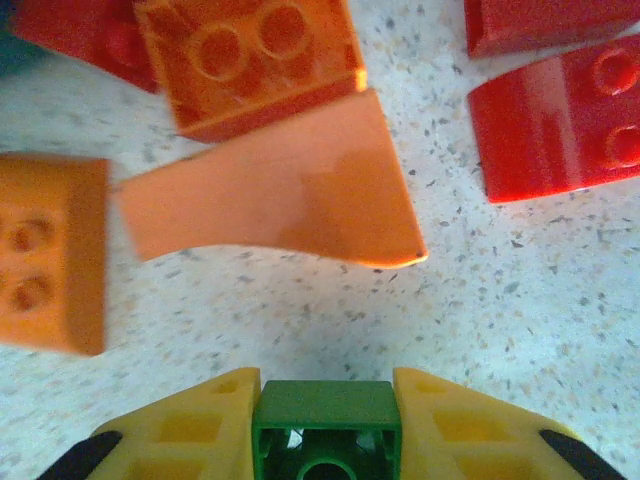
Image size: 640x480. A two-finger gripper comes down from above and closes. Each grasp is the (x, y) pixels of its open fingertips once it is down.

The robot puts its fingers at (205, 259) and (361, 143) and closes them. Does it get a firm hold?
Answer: No

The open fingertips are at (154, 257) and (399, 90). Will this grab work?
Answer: No

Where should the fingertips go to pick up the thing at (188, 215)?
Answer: [[248, 108], [311, 295]]

